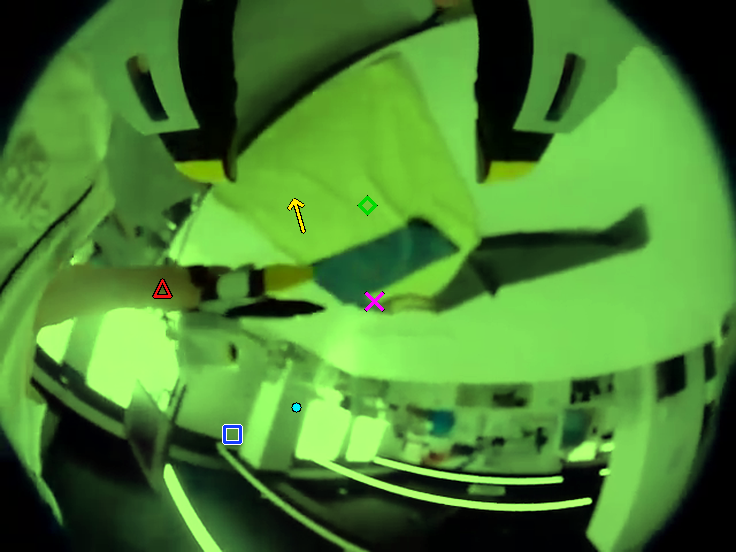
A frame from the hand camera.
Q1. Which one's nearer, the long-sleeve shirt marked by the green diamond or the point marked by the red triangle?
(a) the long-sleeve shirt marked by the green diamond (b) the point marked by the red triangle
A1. (b)

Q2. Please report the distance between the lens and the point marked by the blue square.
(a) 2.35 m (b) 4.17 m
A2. (b)

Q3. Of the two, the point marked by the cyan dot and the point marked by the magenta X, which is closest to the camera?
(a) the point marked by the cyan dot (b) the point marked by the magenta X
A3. (b)

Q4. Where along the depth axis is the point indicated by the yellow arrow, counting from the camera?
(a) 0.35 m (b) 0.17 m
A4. (a)

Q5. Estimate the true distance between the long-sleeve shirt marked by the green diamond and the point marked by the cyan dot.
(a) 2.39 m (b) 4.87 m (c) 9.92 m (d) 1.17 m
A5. (b)

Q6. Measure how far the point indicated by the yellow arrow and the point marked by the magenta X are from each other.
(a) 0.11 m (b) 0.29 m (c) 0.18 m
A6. (b)

